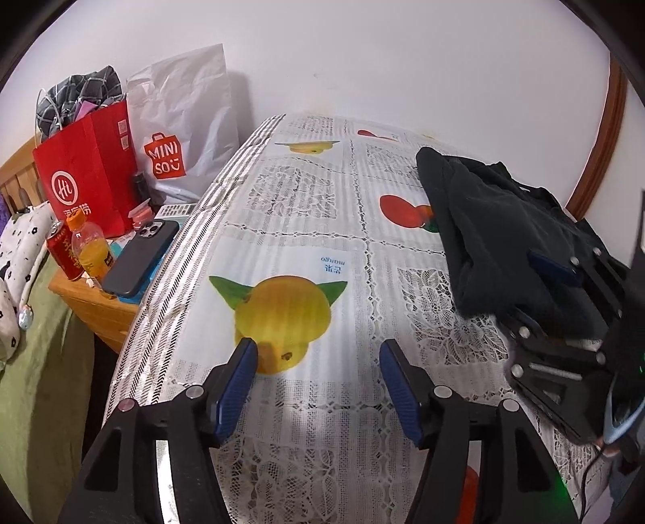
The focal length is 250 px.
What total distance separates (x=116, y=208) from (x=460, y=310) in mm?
552

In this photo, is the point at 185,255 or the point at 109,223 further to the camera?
the point at 109,223

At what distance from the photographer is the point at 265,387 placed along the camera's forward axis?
109 millimetres

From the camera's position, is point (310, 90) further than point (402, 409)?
Yes

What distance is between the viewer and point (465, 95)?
34.8 cm

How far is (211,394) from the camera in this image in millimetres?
73

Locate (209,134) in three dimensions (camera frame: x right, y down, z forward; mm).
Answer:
(-205, -272, 374)

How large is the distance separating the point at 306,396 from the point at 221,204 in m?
0.170

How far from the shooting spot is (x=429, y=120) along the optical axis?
0.411m

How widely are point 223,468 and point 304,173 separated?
0.258 metres

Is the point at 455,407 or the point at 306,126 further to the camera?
the point at 306,126

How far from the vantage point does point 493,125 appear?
1.247ft

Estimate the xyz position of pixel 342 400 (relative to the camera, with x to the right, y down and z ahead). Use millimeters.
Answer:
(12, 59, 109)

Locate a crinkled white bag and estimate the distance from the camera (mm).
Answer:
[190,121], 329 mm

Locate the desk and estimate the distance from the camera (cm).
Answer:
(306, 250), 17.2 cm

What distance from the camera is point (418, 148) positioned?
1.239 ft

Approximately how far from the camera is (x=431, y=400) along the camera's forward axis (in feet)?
0.230

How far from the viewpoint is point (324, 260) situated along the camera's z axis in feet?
0.552

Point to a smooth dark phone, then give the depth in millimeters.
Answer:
[141,258], 275 millimeters

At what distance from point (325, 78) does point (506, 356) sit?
52.4 centimetres

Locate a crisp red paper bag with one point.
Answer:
[87,161]
